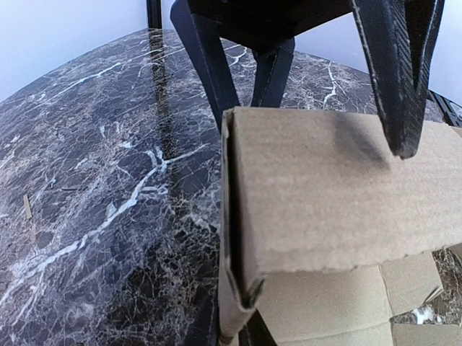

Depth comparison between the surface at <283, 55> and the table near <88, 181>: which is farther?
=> the table near <88, 181>
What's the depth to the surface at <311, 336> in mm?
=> 112 mm
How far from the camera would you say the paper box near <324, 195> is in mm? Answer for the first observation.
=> 50 mm
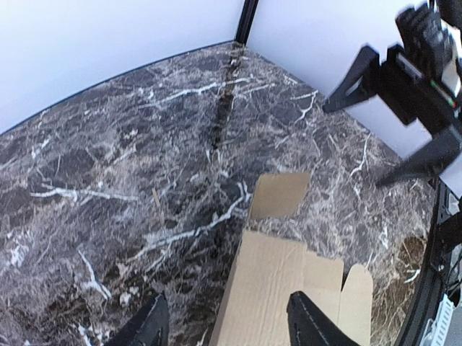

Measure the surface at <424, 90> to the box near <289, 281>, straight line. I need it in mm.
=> 194 mm
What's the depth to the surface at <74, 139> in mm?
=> 353 mm
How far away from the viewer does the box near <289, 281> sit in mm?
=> 186 mm
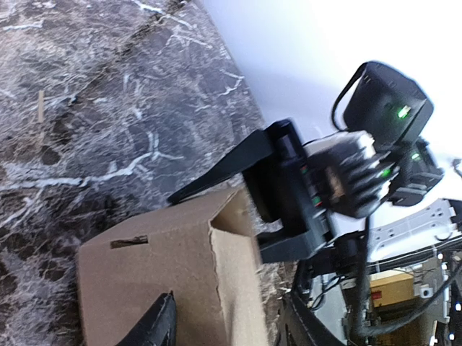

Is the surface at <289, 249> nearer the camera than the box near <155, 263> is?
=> no
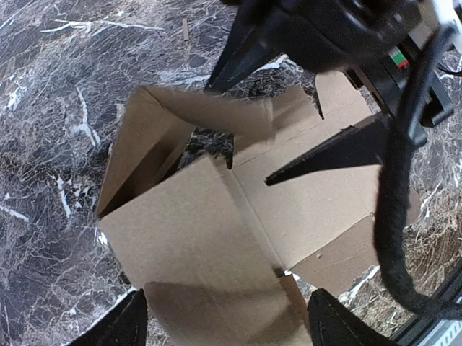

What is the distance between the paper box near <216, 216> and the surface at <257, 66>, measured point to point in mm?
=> 100 mm
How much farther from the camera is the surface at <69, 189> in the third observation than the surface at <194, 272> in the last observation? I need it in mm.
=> 66 mm
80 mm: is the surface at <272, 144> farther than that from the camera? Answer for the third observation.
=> yes
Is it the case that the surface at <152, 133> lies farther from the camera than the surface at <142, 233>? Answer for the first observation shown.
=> yes
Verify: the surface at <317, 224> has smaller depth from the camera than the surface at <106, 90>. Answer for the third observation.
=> yes
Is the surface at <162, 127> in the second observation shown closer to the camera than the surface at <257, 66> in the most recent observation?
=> no
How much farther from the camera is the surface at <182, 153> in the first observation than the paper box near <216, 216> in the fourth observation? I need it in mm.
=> 117 mm
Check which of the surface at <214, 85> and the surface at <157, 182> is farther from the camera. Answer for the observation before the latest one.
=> the surface at <214, 85>
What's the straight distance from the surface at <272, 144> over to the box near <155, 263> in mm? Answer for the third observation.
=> 118 mm
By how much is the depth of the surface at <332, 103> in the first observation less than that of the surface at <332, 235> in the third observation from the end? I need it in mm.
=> 46 mm
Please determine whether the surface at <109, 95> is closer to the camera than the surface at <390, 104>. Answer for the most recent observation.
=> no
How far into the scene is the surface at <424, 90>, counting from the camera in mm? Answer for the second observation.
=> 148 mm
